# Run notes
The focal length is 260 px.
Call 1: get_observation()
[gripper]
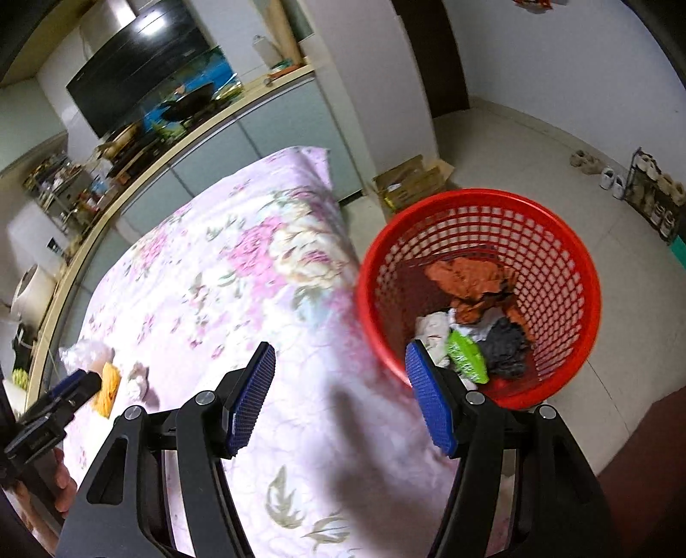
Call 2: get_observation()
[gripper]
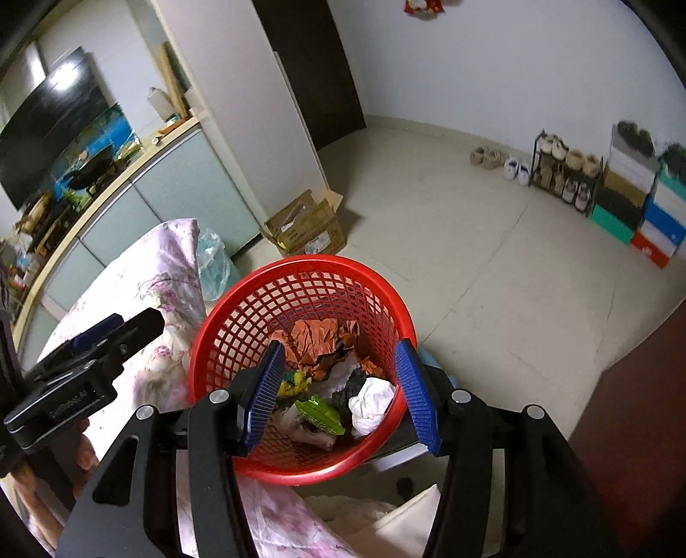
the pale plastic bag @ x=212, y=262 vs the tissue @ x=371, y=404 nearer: the tissue
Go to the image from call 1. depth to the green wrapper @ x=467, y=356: 23.0 cm
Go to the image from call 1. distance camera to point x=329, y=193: 38.2 cm
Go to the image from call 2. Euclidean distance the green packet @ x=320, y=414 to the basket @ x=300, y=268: 15.5 cm
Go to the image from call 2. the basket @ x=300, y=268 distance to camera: 26.3 cm
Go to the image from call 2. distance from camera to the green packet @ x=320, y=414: 25.4 cm
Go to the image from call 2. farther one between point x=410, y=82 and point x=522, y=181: point x=410, y=82
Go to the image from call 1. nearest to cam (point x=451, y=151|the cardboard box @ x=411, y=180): the cardboard box @ x=411, y=180
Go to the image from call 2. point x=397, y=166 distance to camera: 152.2 cm
